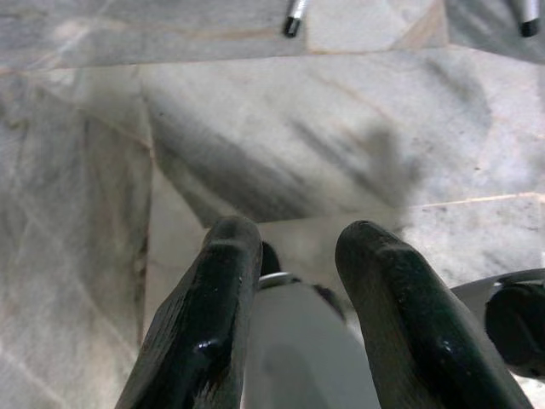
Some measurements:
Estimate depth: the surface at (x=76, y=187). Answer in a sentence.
Seen from the camera, the surface at (x=76, y=187) lies at a depth of 0.598 m.
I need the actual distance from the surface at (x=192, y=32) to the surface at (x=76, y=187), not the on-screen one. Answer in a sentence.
The distance from the surface at (x=192, y=32) to the surface at (x=76, y=187) is 0.348 m.
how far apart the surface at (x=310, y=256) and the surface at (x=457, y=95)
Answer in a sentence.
Taking depth into account, the surface at (x=310, y=256) and the surface at (x=457, y=95) are 0.432 m apart.
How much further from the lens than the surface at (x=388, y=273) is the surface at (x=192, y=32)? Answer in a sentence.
The depth of the surface at (x=192, y=32) exceeds that of the surface at (x=388, y=273) by 0.567 m.
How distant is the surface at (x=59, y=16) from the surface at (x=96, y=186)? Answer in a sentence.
The direct distance between the surface at (x=96, y=186) and the surface at (x=59, y=16) works out to 0.311 m.
